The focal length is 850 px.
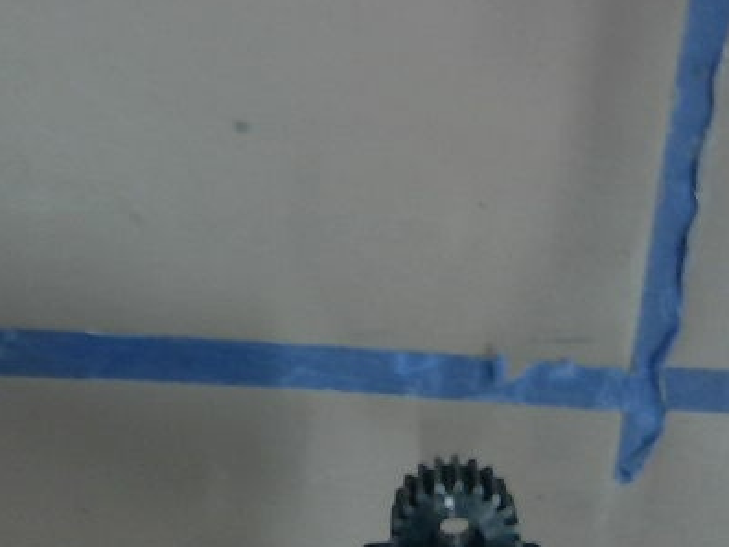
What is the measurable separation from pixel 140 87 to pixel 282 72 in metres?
0.030

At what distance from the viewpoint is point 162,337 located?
18.9cm

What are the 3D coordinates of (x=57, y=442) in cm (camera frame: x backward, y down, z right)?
(-19.1, 3.8, -6.8)

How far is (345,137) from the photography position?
7.25 inches

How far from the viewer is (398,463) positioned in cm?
19.7

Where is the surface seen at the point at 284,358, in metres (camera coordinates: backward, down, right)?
(-0.191, 0.019, -0.018)

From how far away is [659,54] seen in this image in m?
0.185

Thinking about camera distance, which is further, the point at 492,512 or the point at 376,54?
the point at 376,54

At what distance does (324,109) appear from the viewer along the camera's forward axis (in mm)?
183

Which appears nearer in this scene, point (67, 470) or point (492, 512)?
point (492, 512)

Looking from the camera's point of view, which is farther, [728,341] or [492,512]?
[728,341]

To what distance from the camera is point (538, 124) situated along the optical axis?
186 mm

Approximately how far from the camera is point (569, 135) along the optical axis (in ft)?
0.613

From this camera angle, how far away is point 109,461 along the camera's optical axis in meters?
0.193

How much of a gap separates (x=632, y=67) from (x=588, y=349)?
64 mm

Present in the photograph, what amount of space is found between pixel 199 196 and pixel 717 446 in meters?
0.133

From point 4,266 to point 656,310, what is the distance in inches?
5.70

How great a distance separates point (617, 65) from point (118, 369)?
12.8 centimetres

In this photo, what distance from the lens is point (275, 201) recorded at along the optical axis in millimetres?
186

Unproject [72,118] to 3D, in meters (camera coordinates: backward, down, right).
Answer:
(-0.181, -0.032, -0.061)

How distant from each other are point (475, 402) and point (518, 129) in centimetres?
6.2
